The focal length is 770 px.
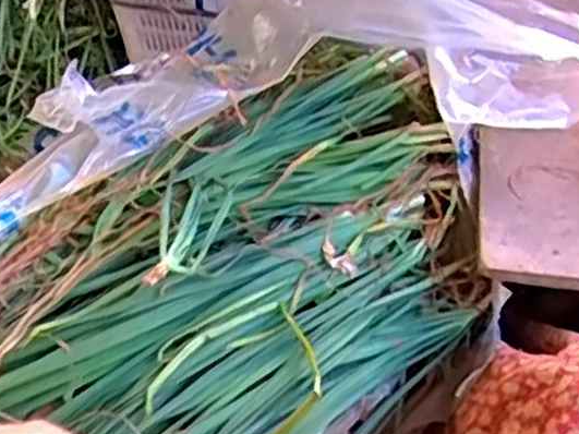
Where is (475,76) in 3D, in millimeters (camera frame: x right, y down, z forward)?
(169, -127, 697)

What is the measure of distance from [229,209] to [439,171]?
191 mm

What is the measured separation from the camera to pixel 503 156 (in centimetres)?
66.1

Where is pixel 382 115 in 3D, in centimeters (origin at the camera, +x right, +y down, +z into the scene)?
(10.1, -11.2, 84.1)

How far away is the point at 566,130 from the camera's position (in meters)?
0.702

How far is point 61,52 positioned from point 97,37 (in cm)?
7.0

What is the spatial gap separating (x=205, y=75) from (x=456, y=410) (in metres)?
0.401

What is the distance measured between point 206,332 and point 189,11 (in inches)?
29.07

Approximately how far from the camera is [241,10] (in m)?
0.884

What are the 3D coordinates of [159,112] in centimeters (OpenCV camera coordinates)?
(-12.1, -9.7, 71.2)

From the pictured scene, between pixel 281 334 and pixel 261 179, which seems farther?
pixel 261 179

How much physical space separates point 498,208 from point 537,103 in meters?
0.171

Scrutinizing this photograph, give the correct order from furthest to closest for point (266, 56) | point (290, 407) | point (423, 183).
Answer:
1. point (266, 56)
2. point (423, 183)
3. point (290, 407)

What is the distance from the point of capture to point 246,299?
22.37 inches

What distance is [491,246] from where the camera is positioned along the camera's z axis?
1.917 feet

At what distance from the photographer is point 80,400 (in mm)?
518

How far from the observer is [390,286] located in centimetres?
62.2

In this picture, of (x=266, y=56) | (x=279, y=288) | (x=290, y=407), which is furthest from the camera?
(x=266, y=56)

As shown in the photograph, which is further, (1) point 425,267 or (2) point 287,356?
(1) point 425,267

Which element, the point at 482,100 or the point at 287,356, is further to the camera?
the point at 482,100

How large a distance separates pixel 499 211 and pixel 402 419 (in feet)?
0.593

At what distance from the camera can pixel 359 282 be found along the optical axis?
1.964ft

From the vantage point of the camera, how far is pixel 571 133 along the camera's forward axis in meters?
0.700
